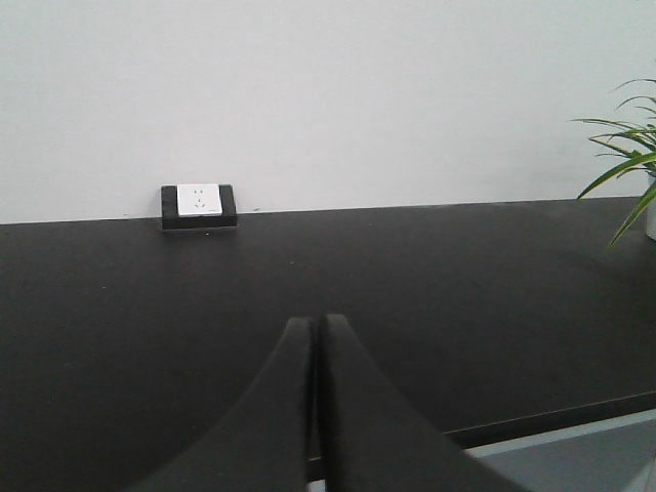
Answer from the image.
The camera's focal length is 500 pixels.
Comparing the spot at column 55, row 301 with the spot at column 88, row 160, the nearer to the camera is the spot at column 55, row 301.
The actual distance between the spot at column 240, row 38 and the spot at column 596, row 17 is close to 835 millimetres.
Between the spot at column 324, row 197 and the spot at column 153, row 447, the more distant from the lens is the spot at column 324, row 197.
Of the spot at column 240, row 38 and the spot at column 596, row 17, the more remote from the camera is the spot at column 596, row 17.
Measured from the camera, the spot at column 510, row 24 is 1134 millimetres away.
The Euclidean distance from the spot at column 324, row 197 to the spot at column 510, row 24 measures 564 millimetres.
